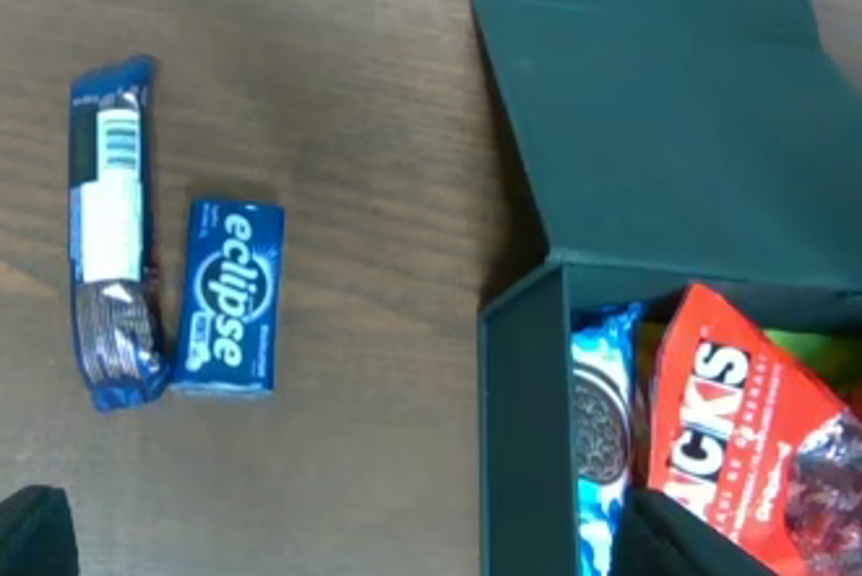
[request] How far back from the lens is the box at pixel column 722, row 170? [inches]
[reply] 14.1 inches
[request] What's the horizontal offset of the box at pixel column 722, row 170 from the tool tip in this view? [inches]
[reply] right by 6.4 inches
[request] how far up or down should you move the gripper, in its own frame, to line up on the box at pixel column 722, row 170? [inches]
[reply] down by 2.4 inches
